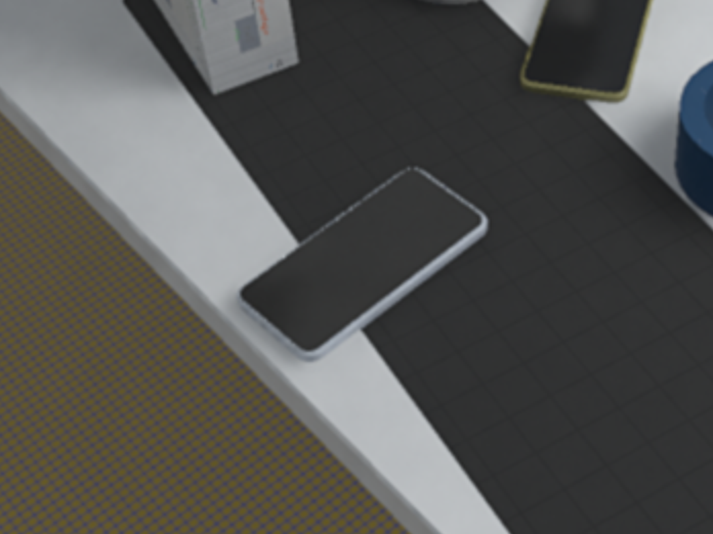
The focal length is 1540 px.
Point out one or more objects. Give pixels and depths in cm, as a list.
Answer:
- phone [361, 264]: 87.2 cm

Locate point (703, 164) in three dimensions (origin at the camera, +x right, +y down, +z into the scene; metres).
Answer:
(0.196, -0.058, 0.860)

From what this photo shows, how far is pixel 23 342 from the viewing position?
166.2 centimetres

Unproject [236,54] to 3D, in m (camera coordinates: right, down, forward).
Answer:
(-0.076, -0.135, 0.974)

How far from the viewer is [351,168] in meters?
0.935

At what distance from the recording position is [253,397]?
1.585 m

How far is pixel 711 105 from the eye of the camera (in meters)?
0.900

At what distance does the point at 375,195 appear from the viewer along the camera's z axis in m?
0.907

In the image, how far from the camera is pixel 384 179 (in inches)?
36.47

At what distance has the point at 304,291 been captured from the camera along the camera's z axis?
863 millimetres

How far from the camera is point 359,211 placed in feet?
2.950
